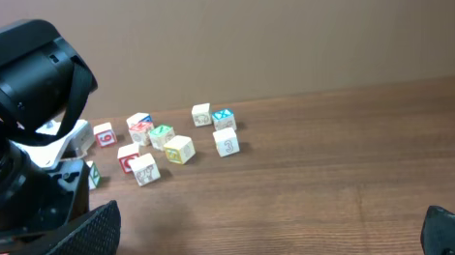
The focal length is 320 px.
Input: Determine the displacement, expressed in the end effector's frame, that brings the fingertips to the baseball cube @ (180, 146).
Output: left by 0.135 metres, then down by 0.176 metres, then forward by 0.323 metres
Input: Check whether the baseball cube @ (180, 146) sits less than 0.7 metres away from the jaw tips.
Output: yes
